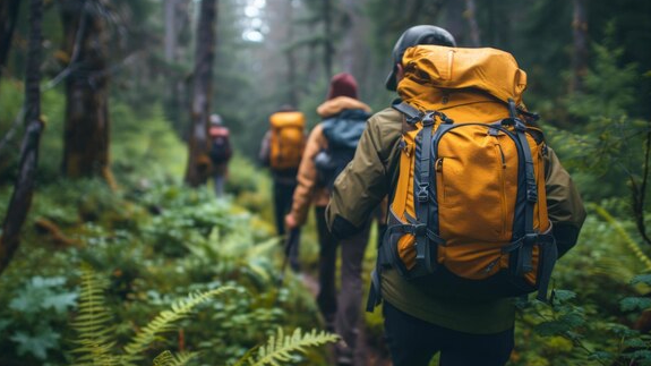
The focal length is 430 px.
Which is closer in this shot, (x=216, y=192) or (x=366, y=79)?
(x=216, y=192)

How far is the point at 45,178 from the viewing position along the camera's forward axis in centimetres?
742

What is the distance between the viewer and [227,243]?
17.8ft

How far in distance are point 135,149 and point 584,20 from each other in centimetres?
1160

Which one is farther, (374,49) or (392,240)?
(374,49)

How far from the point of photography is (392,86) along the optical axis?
3196 millimetres

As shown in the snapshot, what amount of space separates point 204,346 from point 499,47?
14672 mm

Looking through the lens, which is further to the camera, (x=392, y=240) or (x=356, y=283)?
(x=356, y=283)

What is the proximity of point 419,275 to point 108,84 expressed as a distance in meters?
7.79

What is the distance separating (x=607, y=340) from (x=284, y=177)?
458 centimetres

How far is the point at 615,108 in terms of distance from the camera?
609 cm

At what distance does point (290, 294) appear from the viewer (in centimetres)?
479

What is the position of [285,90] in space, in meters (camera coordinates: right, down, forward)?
(-2.32, -5.45, 25.18)

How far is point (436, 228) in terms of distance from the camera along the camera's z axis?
1845 mm

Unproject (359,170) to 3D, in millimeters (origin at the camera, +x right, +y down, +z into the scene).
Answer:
(184, -68, 2328)

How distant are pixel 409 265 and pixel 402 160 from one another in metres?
0.50

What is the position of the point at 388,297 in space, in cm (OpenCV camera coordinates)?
(34, 61, 230)

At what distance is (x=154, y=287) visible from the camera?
4482 millimetres

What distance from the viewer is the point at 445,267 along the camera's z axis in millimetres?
1866

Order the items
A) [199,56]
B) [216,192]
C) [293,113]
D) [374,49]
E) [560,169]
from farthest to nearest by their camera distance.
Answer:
1. [374,49]
2. [216,192]
3. [199,56]
4. [293,113]
5. [560,169]

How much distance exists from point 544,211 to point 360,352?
10.4ft

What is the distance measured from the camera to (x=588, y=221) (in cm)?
546

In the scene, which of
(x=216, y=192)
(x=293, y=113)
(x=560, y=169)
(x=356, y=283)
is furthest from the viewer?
(x=216, y=192)
